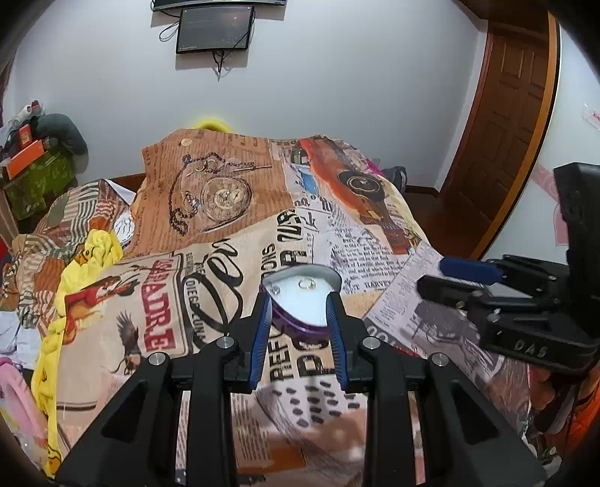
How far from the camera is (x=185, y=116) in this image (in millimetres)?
1097

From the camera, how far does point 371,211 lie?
64.4 cm

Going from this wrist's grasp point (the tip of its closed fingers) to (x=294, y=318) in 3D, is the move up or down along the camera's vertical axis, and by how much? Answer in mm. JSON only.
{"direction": "down", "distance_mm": 43}

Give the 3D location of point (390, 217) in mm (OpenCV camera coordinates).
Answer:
(262, -69, 632)

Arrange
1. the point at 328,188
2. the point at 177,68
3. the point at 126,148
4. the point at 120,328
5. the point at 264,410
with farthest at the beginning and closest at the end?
the point at 126,148
the point at 177,68
the point at 328,188
the point at 120,328
the point at 264,410

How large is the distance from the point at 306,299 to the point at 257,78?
132.0 centimetres

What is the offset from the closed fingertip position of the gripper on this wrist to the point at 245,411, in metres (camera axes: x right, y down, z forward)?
(-0.048, 0.116, 0.028)

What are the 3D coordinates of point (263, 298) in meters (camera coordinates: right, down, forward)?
(-0.018, 0.028, 0.111)

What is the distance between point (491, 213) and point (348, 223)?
1.735m

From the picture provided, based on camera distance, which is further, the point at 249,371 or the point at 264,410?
the point at 264,410

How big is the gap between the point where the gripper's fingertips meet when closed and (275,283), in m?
0.142

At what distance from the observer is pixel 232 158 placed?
57.9 cm

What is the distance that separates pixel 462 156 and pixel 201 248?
7.233ft

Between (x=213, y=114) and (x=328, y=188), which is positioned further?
(x=213, y=114)

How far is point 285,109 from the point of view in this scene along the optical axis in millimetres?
1256

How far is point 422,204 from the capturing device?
1.884m

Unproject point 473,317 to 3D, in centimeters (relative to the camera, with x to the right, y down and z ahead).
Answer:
(10.0, 4.4, 10.0)

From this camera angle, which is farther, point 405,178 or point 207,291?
point 405,178

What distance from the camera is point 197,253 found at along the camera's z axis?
1.335 feet

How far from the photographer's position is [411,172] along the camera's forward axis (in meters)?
1.863

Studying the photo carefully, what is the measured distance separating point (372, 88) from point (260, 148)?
3.587ft

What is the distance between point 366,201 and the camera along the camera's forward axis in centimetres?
66.5

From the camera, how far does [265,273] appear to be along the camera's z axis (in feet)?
1.018

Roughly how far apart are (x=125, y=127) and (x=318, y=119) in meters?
1.251

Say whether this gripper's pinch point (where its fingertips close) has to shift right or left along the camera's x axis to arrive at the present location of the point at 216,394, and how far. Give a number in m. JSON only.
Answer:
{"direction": "left", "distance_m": 0.024}

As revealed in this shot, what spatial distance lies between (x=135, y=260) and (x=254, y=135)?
117.2 centimetres

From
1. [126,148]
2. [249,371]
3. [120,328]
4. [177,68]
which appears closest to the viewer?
[249,371]
